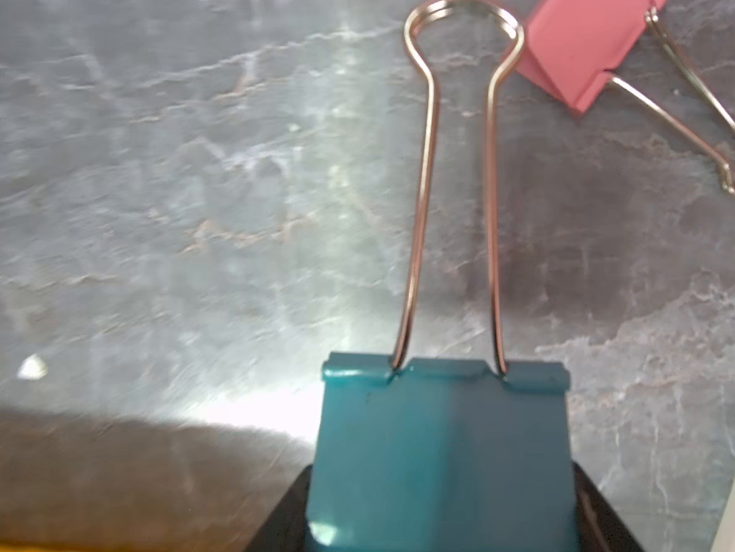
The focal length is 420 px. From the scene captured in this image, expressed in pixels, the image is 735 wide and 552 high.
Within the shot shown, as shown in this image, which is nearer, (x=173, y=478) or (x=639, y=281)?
(x=639, y=281)

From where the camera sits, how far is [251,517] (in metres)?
0.182

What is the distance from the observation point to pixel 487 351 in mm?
153

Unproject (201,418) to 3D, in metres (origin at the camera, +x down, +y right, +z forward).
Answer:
(0.051, -0.062, 0.178)

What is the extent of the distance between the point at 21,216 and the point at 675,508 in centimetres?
26.8

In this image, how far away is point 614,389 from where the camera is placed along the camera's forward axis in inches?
5.78

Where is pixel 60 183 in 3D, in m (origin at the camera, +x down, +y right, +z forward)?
(-0.032, -0.108, 0.170)

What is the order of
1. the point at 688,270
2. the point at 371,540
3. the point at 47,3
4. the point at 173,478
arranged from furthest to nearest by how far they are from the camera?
the point at 173,478, the point at 47,3, the point at 688,270, the point at 371,540

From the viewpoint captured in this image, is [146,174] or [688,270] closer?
[688,270]

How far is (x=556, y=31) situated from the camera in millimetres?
113

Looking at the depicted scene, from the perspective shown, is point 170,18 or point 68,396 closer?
point 170,18

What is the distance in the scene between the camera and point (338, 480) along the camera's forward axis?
8.5cm

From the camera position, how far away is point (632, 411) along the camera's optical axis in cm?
14.7

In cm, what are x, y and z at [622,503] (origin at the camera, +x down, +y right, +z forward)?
(8.4, 10.1, 15.4)

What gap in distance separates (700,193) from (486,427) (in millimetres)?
118

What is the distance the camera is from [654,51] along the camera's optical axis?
0.406 feet

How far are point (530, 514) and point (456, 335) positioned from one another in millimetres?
80

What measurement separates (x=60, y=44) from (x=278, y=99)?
0.077 metres

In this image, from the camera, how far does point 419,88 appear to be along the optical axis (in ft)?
0.460

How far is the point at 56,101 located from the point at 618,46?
193 mm

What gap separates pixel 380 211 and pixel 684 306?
116 millimetres

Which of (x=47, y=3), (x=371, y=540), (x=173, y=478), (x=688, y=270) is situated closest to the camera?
(x=371, y=540)

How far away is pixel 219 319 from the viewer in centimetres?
16.9
